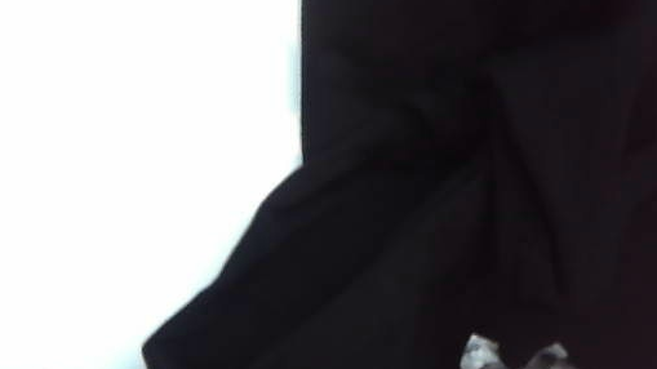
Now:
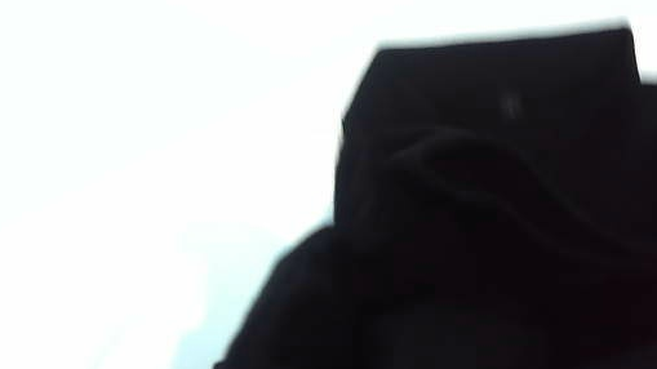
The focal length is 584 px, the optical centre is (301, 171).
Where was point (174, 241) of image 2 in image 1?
out of view
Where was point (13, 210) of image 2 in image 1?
out of view
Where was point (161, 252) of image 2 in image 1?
out of view
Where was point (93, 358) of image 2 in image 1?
out of view
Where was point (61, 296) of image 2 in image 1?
out of view
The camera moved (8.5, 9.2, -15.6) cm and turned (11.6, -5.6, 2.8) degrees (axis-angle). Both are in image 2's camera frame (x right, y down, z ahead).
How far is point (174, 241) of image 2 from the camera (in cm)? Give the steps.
In image 1: out of view, so can't triangulate
Depth ≈ 29.9 cm
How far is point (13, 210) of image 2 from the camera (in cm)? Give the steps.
In image 1: out of view, so can't triangulate
Depth ≈ 28.5 cm
